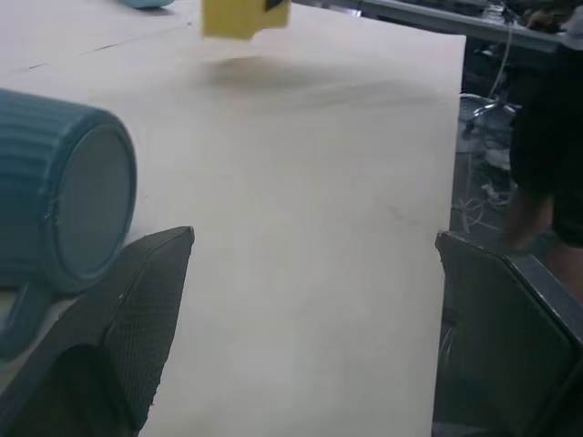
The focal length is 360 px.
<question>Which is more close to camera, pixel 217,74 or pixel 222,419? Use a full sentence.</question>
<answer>Looking at pixel 217,74 and pixel 222,419, the camera sits closer to pixel 222,419.</answer>
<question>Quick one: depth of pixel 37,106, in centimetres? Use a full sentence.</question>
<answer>The z-distance from the camera to pixel 37,106 is 12.9 cm.</answer>
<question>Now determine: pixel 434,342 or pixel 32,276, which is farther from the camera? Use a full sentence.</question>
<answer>Comparing how far pixel 434,342 and pixel 32,276 are from the camera, the farther is pixel 434,342.</answer>
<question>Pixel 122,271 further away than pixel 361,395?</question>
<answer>no</answer>
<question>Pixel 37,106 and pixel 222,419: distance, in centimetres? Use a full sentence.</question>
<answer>The 3D distance between pixel 37,106 and pixel 222,419 comes to 12.6 cm.</answer>
